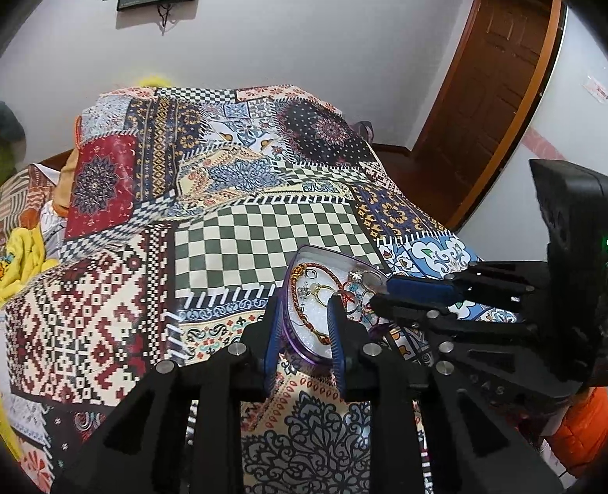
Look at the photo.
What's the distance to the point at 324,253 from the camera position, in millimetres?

203 millimetres

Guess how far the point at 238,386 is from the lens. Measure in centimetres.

6.4 centimetres

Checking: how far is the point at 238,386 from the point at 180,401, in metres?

0.021 metres

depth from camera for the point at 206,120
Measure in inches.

16.9 inches

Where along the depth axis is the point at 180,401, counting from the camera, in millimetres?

57 millimetres

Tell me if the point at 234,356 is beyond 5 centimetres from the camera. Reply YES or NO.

YES

